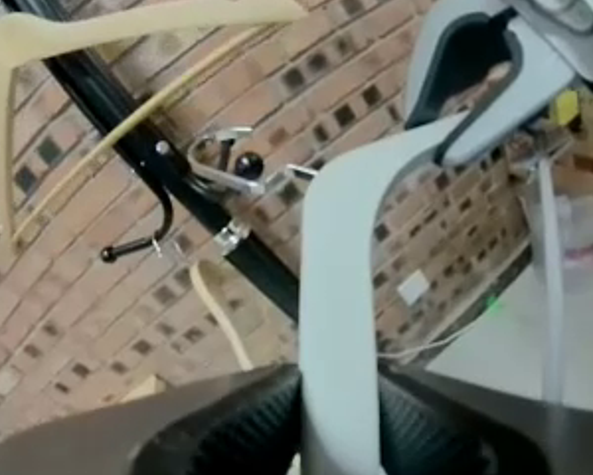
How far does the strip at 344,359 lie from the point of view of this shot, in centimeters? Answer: 9.6 centimeters
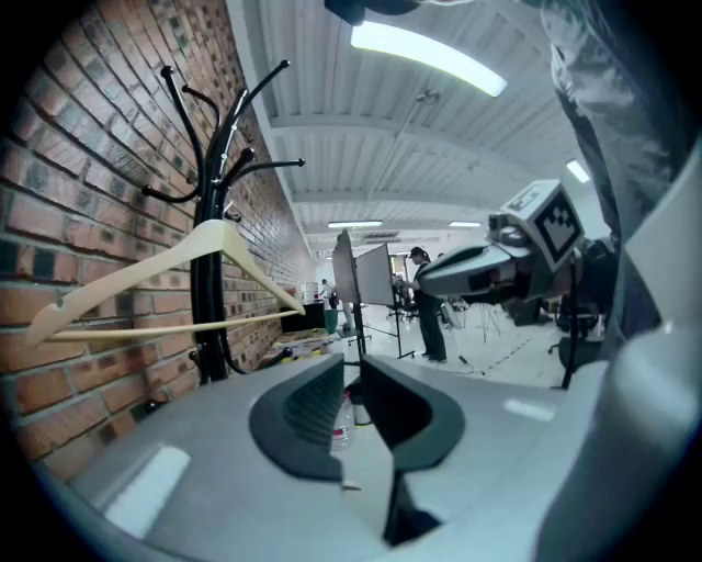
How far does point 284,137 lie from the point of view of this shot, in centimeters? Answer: 149.0 centimeters
